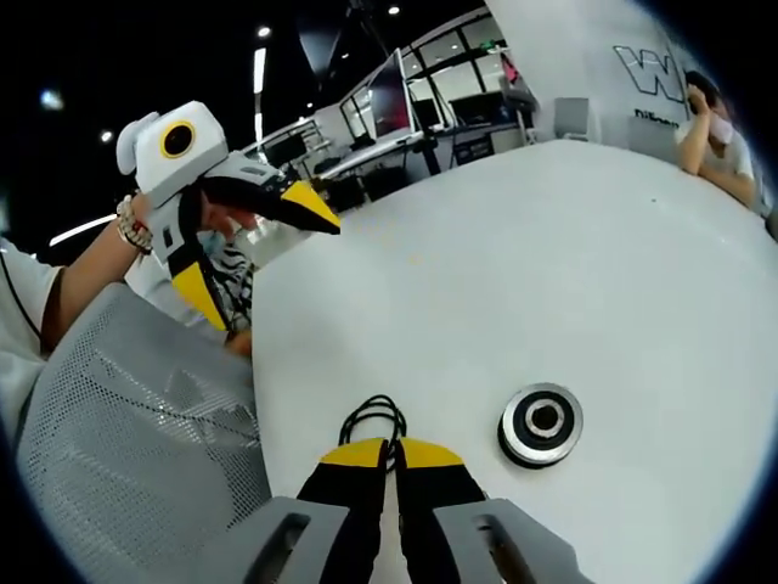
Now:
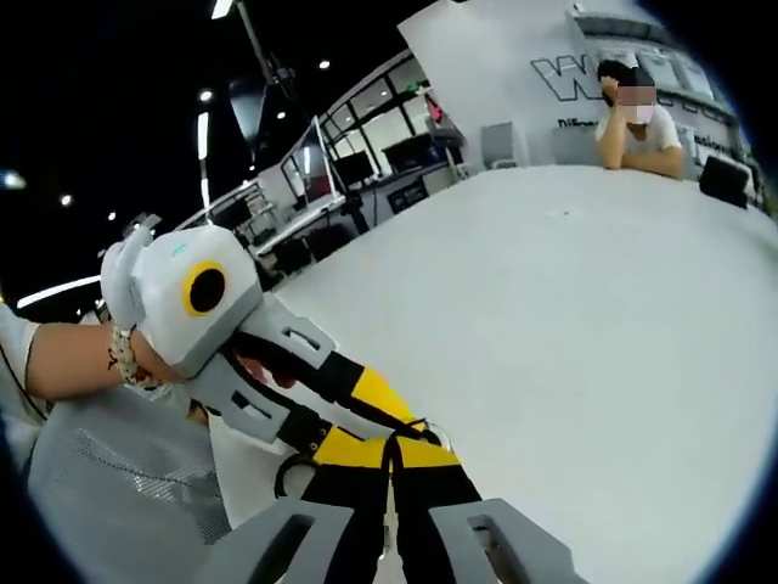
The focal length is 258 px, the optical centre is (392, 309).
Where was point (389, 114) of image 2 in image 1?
[459, 68]
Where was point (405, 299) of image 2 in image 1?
[501, 243]
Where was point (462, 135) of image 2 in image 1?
[536, 101]
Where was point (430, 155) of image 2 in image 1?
[501, 114]
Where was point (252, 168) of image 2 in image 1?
[309, 105]
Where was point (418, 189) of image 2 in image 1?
[485, 145]
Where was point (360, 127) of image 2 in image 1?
[428, 75]
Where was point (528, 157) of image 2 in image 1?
[600, 137]
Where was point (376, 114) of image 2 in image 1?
[444, 66]
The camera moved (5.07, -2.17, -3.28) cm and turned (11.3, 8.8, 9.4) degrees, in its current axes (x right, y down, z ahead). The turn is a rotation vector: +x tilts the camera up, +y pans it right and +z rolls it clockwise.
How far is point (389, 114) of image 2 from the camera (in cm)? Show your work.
Same point in image 1: (459, 68)
Lens distortion: too large to triangulate
Depth: about 287.1 cm
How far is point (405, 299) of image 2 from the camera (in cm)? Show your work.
Same point in image 1: (501, 243)
Lens distortion: too large to triangulate
Depth: about 30.3 cm
